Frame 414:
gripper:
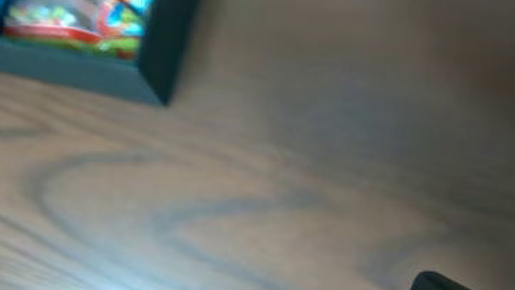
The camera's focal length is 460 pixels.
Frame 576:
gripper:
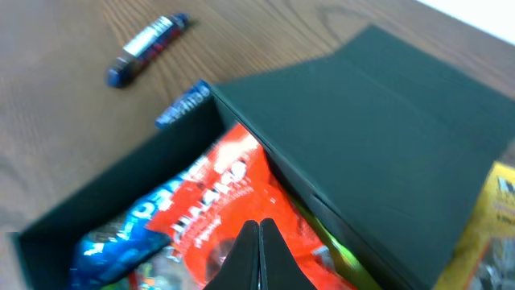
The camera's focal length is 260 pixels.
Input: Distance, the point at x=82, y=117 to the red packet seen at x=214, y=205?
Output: 24.9 centimetres
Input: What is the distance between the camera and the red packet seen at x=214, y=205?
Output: 19.2 centimetres
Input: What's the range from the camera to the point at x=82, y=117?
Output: 33.1 centimetres
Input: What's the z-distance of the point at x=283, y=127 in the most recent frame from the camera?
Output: 20.5 centimetres
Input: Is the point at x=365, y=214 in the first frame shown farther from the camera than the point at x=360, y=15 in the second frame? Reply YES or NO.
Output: NO
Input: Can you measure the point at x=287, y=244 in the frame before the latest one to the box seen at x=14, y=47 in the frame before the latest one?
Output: 20.9 centimetres
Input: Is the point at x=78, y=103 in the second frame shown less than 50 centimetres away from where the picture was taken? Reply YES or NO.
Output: YES
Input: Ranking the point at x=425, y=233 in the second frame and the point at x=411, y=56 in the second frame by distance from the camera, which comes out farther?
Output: the point at x=411, y=56 in the second frame
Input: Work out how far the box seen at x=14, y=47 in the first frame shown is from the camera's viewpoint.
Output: 25.3 centimetres
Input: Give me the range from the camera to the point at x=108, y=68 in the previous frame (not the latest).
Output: 25.1 centimetres
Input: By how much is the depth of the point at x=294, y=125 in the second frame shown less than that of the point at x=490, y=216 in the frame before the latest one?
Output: 9.2 centimetres
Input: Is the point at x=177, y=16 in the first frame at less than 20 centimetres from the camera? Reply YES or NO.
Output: NO
